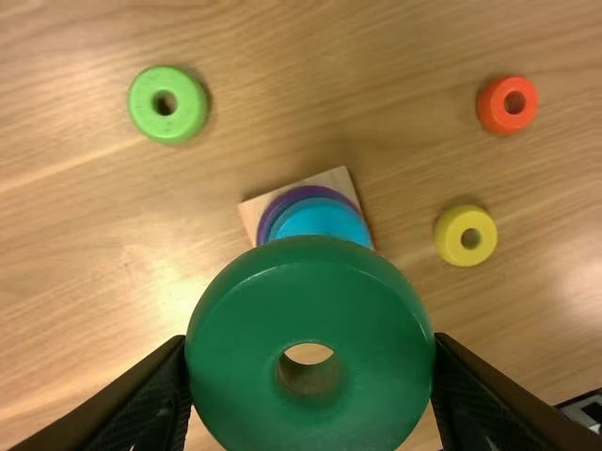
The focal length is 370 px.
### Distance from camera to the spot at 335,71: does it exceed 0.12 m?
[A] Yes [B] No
A

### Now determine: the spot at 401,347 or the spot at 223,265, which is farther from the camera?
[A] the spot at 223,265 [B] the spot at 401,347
A

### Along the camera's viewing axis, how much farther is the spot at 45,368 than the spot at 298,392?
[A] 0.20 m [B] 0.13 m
A

